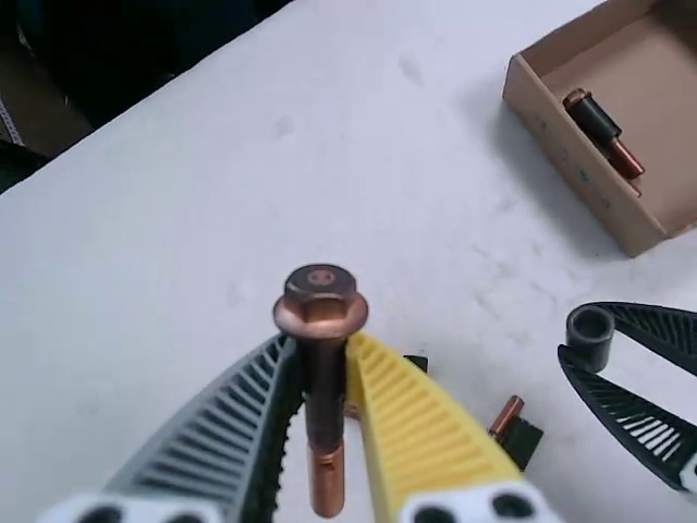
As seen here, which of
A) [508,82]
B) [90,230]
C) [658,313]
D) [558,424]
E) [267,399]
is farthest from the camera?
[90,230]

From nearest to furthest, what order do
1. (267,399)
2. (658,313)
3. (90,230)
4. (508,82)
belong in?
(267,399) < (658,313) < (508,82) < (90,230)

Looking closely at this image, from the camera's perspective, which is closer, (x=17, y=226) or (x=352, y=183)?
(x=352, y=183)

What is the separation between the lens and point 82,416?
40.9 cm

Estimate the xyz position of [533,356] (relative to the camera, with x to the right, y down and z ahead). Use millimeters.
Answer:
(121, 61, 327)

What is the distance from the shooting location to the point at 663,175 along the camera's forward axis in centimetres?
34.9

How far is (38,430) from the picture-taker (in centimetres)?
41.7

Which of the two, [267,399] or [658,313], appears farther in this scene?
[658,313]

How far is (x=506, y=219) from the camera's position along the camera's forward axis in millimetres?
359

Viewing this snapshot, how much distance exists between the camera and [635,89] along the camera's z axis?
0.371 m

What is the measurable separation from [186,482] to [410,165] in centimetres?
34.3

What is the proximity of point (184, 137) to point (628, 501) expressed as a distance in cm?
45.0

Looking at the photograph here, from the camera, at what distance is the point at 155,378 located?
0.400 metres

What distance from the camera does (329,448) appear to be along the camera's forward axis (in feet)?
0.443

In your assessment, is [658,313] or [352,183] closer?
[658,313]

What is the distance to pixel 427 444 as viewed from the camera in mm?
91

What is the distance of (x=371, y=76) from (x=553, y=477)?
13.37 inches

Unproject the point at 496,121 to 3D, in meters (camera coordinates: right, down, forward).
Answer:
(0.116, -0.113, 0.391)

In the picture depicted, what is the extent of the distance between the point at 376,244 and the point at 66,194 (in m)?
0.319

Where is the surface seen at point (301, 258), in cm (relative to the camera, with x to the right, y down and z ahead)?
(-4.0, -0.4, 39.6)

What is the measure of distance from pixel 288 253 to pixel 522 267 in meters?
0.181

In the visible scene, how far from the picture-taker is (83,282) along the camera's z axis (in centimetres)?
44.6

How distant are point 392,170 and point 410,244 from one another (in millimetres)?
66
